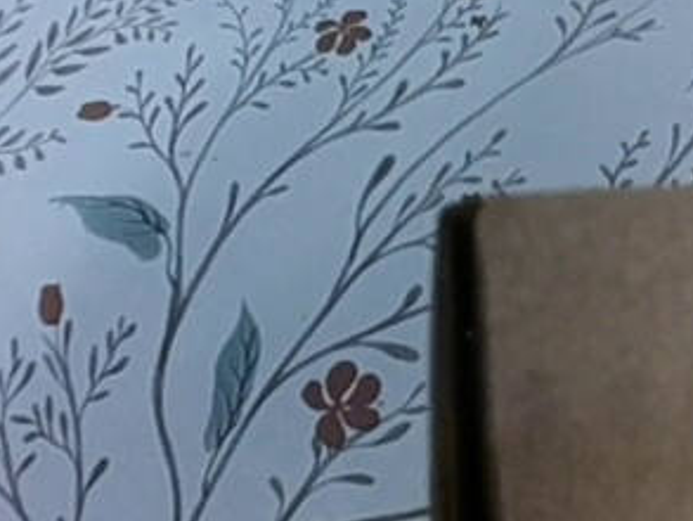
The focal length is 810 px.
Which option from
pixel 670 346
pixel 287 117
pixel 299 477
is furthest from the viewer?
pixel 287 117

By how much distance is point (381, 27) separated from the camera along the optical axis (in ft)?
0.603

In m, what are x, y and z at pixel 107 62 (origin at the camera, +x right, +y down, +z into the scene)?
(-0.061, -0.048, 0.193)

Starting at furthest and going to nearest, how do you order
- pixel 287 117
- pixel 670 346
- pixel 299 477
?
1. pixel 287 117
2. pixel 299 477
3. pixel 670 346

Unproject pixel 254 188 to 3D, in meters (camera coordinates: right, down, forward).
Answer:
(-0.020, -0.015, 0.170)

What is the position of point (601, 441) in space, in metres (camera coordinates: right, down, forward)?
(0.014, 0.010, 0.043)

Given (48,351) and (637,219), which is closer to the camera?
(637,219)

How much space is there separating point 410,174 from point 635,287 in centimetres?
12.1

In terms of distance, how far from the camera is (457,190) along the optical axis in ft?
0.530

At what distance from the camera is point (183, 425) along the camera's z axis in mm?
149

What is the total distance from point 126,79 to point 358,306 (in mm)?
85

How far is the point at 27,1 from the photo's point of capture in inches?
8.25

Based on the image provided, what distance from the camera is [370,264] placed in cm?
15.7

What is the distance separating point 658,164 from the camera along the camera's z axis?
0.157m

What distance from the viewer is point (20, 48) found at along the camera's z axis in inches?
7.92

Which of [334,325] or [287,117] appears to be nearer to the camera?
[334,325]

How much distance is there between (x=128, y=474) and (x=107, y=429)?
10 millimetres

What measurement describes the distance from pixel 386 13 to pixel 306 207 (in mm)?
55

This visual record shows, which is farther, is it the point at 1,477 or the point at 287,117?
the point at 287,117

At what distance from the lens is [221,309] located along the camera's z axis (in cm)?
15.9

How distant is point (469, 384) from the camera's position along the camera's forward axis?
0.047 metres

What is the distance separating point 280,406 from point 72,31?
0.385 feet

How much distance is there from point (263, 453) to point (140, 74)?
9.7 cm
